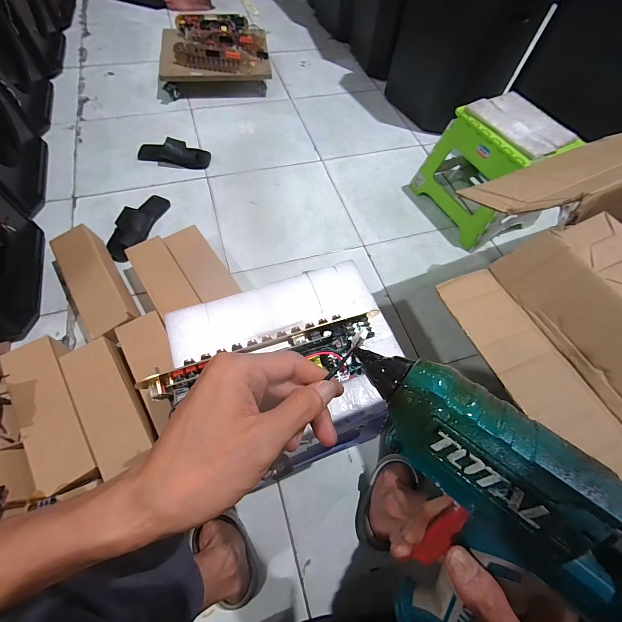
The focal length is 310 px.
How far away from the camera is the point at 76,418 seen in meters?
0.579

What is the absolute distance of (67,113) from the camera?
1.084 m

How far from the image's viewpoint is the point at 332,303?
1.460ft

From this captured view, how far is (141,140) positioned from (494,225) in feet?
3.850

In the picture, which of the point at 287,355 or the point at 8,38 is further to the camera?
the point at 8,38

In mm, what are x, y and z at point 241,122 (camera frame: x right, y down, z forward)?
(-262, -705, 1146)

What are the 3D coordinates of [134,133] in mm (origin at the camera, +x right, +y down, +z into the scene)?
(-617, -622, 1074)

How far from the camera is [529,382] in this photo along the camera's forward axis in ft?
1.245

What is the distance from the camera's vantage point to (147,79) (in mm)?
1211

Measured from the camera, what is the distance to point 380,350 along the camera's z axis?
41.6 cm

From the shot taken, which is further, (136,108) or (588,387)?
(136,108)

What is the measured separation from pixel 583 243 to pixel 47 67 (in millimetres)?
1712

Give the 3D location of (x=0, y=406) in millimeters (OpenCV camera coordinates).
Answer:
(-606, 187, 599)

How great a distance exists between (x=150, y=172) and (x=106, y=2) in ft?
4.113

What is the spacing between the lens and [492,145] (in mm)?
755

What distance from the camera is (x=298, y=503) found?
59.5 centimetres

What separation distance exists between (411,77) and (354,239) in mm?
745

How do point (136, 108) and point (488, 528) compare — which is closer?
point (488, 528)

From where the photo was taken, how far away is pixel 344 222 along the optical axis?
936mm

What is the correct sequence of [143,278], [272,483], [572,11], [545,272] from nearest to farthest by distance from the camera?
[545,272] → [272,483] → [143,278] → [572,11]

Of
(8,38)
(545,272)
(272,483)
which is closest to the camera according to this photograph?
(545,272)

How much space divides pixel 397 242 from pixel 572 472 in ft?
2.718

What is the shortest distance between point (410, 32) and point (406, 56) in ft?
0.211
